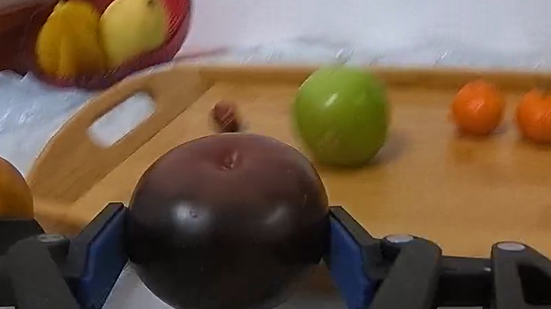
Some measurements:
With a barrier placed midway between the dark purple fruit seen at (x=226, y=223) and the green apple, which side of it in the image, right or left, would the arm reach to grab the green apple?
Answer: Right.
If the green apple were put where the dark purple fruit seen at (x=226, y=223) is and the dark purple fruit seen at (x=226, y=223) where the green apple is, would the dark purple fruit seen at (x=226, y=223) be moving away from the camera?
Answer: Yes.
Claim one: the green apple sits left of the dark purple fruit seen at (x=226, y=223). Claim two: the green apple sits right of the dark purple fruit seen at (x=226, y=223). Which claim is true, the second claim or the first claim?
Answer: The second claim.
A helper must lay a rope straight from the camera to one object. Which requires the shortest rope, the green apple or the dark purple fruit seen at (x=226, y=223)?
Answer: The dark purple fruit.
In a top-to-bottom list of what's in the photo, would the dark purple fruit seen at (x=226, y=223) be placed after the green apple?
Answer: Yes.
